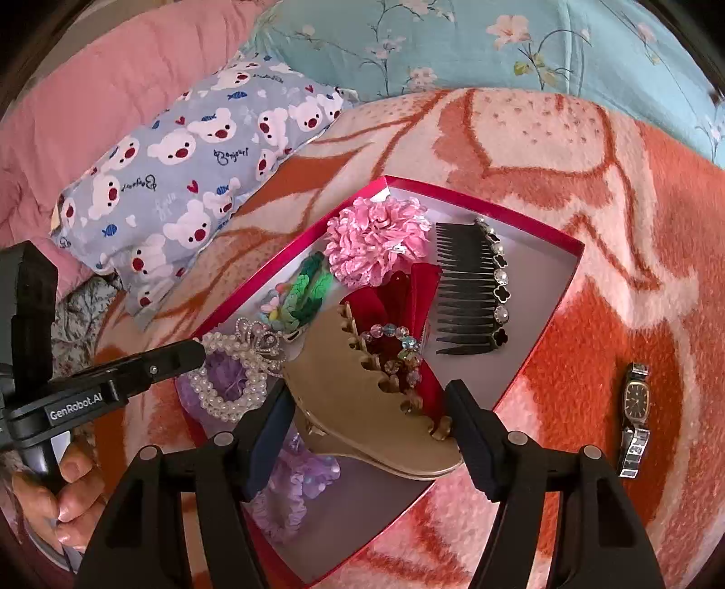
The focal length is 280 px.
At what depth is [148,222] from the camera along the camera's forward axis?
10.94 inches

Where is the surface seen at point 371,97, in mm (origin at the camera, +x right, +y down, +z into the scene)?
(6, -397, 408)

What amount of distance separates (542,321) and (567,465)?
0.385 feet

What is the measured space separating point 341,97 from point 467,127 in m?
0.285

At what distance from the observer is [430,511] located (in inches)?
4.66

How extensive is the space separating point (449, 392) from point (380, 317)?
0.084 meters

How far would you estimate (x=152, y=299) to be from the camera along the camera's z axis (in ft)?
1.039

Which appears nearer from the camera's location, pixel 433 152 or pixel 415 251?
pixel 415 251

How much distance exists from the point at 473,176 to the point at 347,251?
17.3 centimetres

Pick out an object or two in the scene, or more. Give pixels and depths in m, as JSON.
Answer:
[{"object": "red-rimmed box", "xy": [535, 227], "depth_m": 0.182}, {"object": "pink flower clip", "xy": [379, 245], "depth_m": 0.201}, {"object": "blue bear-print pillow", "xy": [190, 168], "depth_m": 0.293}, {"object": "orange-and-cream blanket", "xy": [589, 190], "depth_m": 0.205}]

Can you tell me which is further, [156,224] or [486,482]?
[156,224]

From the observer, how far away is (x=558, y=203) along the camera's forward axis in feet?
0.693

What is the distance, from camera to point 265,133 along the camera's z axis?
35.6 cm

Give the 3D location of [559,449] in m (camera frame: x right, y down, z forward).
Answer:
(0.110, 0.079, 0.118)

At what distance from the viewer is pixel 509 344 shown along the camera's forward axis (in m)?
0.159

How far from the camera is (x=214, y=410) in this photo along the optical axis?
0.161 m

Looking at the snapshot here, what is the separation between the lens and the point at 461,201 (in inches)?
8.80
